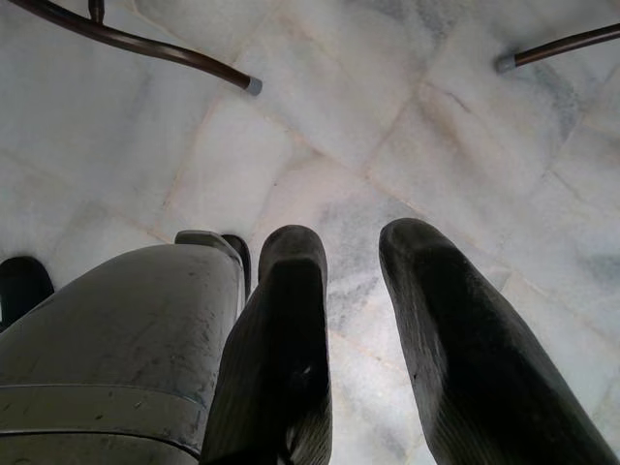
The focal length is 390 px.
1. Tell me which of the surface at (268, 170) and the surface at (132, 339) sits nearer to the lens.
(A) the surface at (132, 339) (B) the surface at (268, 170)
(A) the surface at (132, 339)
2. From this vantage point, how far off is the surface at (121, 65)?
(A) 121.8 cm (B) 60.3 cm
(B) 60.3 cm
3. Is the surface at (422, 405) farther from the camera than the surface at (264, 229)?
(A) No (B) Yes
(A) No
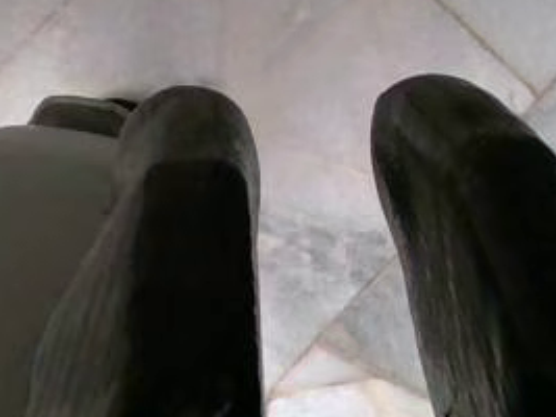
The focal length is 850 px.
4. Tell me which of the surface at (500, 161) and the surface at (367, 309) sits nearer to the lens.
(A) the surface at (500, 161) (B) the surface at (367, 309)
(A) the surface at (500, 161)
5. From this vantage point, how far off is the surface at (434, 92)?
(A) 5.6 cm (B) 9.3 cm
(B) 9.3 cm
6. Is the surface at (473, 46) farther from the camera than the surface at (248, 182)?
(A) No (B) Yes
(B) Yes
